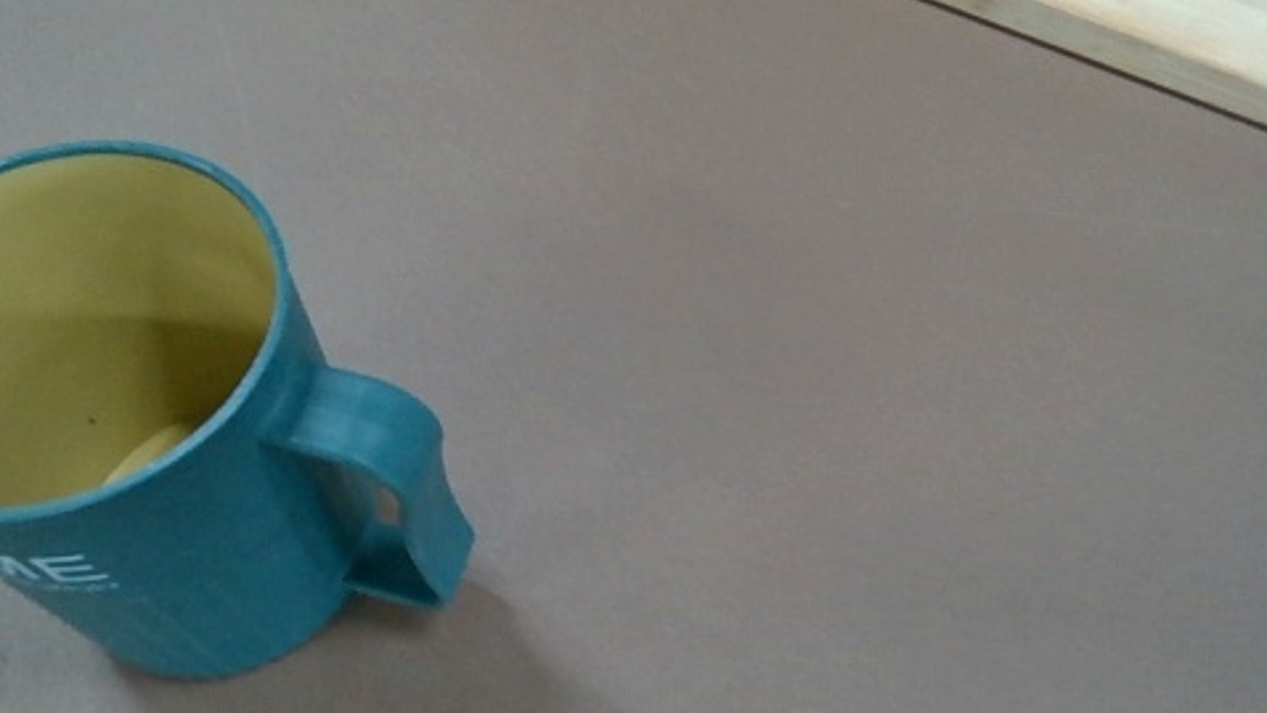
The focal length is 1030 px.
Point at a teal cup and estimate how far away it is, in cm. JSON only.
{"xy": [64, 361], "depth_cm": 23.1}
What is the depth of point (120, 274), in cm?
22.4
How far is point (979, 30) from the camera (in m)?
0.368
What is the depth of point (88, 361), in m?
0.237
